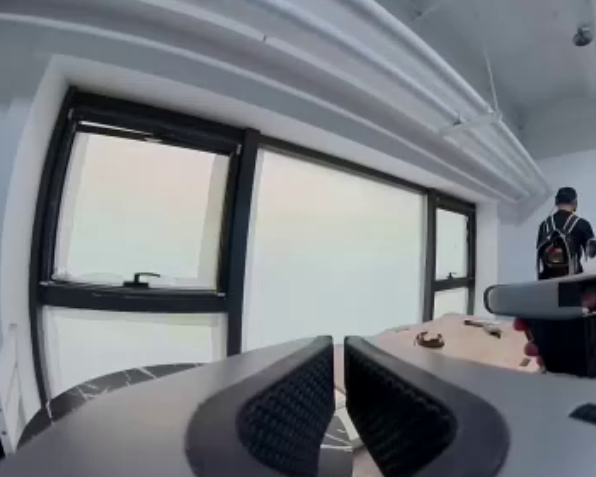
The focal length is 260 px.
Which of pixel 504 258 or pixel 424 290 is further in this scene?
pixel 504 258

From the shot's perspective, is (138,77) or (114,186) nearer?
(138,77)

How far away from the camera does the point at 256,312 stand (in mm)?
1391

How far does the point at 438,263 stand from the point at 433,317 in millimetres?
509

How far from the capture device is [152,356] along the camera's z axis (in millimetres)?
1126

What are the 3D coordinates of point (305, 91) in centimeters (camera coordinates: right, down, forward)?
(2.1, -72.4, 114.7)

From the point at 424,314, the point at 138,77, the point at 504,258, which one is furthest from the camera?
the point at 504,258

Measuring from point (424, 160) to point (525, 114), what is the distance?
2.738 meters

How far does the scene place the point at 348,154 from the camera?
4.971 ft

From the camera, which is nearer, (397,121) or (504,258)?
(397,121)

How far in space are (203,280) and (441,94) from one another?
157.9 cm

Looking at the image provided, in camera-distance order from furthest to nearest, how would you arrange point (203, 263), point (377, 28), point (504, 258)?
point (504, 258) → point (203, 263) → point (377, 28)

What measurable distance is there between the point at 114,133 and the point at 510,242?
12.265ft

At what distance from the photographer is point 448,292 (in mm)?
2259

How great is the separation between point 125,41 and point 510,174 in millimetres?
3104

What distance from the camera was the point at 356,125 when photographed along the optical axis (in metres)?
1.314

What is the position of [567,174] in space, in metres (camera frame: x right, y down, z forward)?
(3.361, -0.736, 2.108)

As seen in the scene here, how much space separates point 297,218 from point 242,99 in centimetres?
73.4

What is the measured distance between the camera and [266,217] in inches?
56.23

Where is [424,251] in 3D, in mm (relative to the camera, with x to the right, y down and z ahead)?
(1084, 127, 2041)

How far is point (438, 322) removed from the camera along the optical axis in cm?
148.8

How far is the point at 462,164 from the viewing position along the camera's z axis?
187.2cm

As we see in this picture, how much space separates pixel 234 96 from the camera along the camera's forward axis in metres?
0.986
